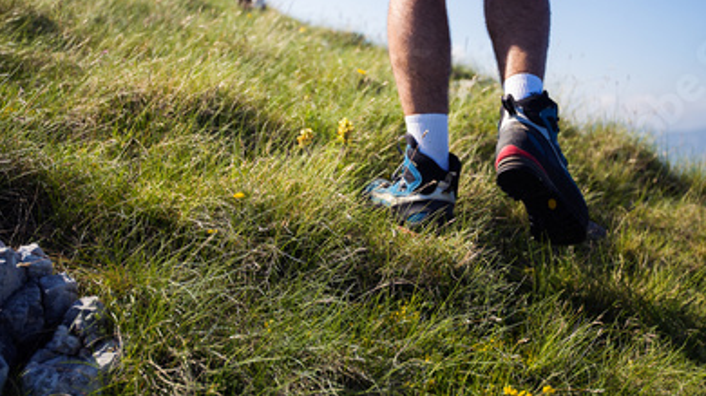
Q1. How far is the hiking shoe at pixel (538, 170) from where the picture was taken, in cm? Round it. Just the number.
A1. 99

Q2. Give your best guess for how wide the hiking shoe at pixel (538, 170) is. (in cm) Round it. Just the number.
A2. 13

